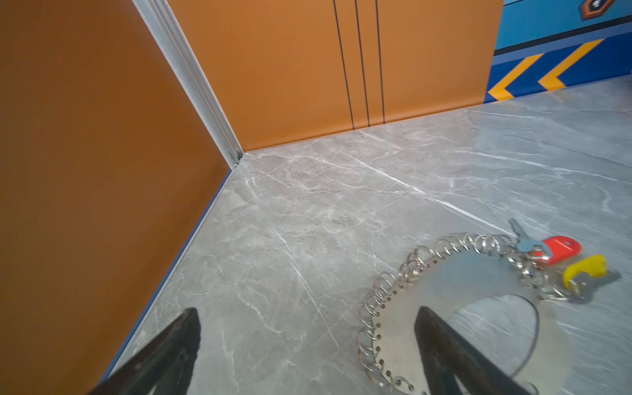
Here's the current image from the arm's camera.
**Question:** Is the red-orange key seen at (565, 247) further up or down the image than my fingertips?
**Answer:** up

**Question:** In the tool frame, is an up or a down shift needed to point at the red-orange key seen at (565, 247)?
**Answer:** down

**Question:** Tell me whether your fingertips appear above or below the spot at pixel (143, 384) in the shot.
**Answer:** above

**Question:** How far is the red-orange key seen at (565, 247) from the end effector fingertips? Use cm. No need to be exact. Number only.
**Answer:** 29

